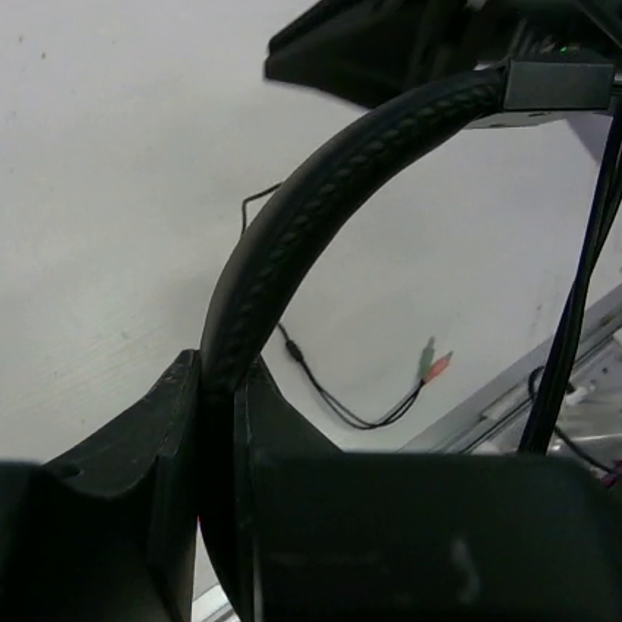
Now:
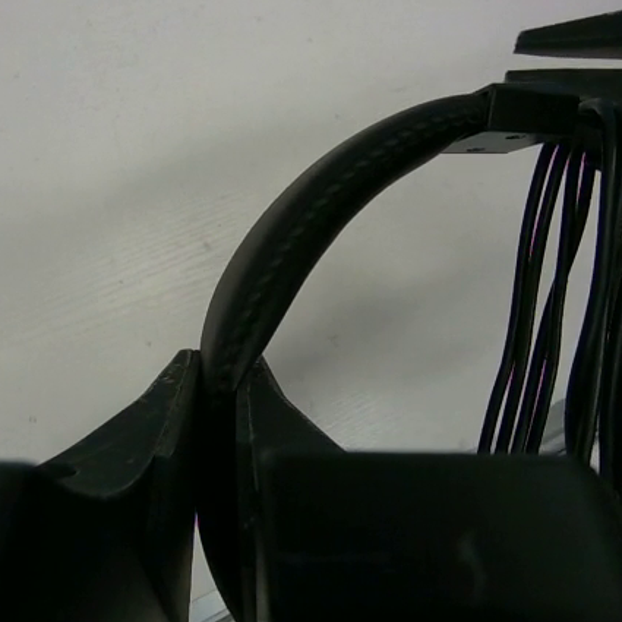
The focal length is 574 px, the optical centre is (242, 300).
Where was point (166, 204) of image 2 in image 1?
[87, 305]
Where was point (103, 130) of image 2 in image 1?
[29, 252]
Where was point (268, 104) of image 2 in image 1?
[164, 214]
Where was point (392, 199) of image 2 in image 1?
hidden
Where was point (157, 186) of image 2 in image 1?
[78, 291]
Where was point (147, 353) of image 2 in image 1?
[82, 429]
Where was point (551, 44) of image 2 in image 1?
moved
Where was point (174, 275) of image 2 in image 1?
[100, 362]
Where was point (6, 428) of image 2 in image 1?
out of view
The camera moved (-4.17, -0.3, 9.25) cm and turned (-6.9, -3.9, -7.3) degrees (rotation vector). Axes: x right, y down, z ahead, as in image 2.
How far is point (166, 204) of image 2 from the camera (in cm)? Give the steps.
Same point in image 1: (87, 305)
Lens distortion: small
With the camera's turn undone = (87, 305) rotated by (6.9, 3.9, 7.3) degrees = (132, 219)
Disparity in x = 132 - 166 = -34 px
Pixels from centre = 132 - 242 = -110 px
Depth = (focal length * move right - pixels from centre * move ahead) / disparity = (574 * (-4.17) - (-110) * 9.25) / (-34) = (-2393.58 - (-1017.5)) / (-34) = -1376.08 / (-34) = 40.5 cm
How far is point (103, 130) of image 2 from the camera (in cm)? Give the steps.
Same point in image 1: (29, 252)
Lens distortion: small
With the camera's turn undone = (29, 252) rotated by (6.9, 3.9, 7.3) degrees = (81, 159)
Disparity in y = 159 - 130 = 29 px
Pixels from centre = 159 - 300 = -141 px
Depth = (focal length * move down - pixels from centre * move ahead) / disparity = (574 * (-0.3) - (-141) * 9.25) / 29 = (-172.2 - (-1304.25)) / 29 = 1132.05 / 29 = 39.0 cm
